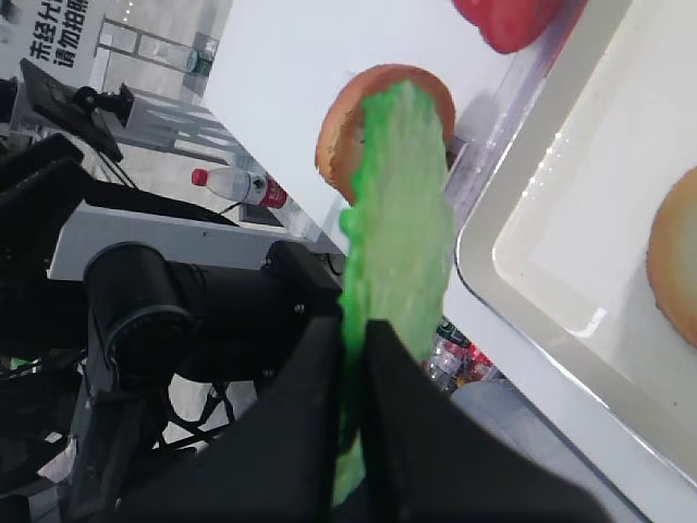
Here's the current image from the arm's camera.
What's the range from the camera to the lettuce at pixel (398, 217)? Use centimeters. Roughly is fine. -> 13 cm
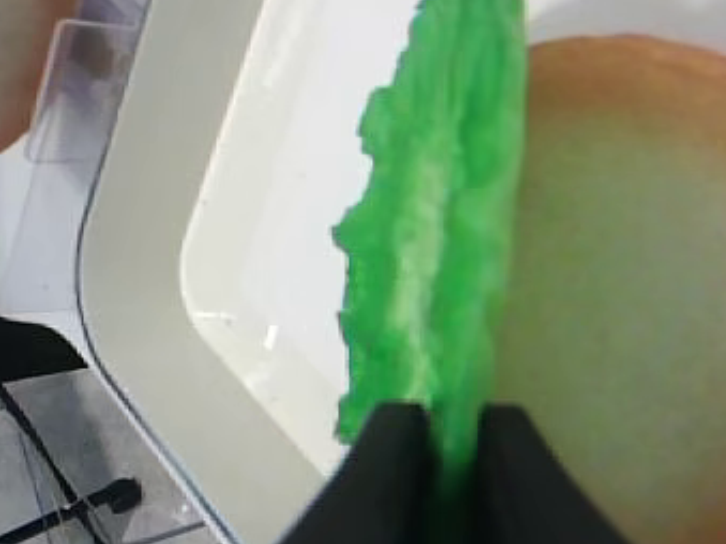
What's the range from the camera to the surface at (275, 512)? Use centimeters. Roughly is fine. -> 24 cm
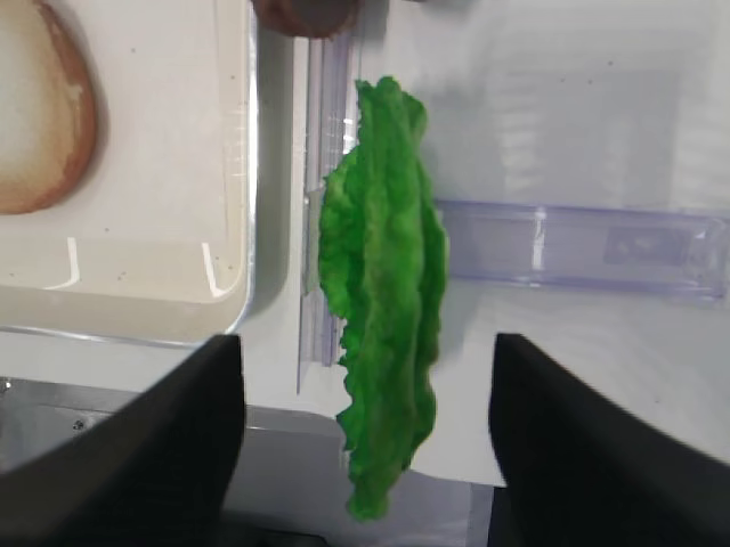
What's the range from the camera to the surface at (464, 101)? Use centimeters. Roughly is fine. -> 22 cm
